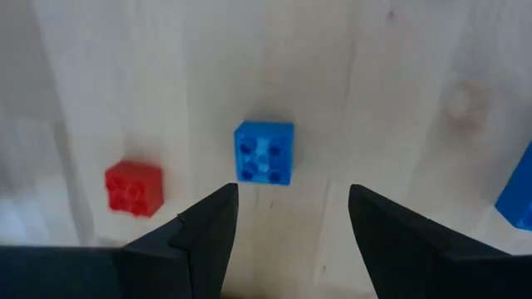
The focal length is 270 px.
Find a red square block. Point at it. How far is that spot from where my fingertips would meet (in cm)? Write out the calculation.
Where the fingertips would meet: at (293, 199), depth ≈ 11.0 cm
Red square block: at (134, 178), depth ≈ 18.0 cm
Forward = object depth − fingertip depth = 18.0 − 11.0 = 7.0 cm
Right of the fingertips ≈ -10.0 cm
Down from the fingertips ≈ -0.2 cm
Total distance = √(forward² + right² + down²) = √(7.0² + (-10.0)² + (-0.2)²) = 12.2 cm
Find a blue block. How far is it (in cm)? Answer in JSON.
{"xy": [263, 138], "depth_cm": 14.5}
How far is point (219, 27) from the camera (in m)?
0.145
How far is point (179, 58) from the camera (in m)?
0.156
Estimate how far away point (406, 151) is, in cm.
15.6
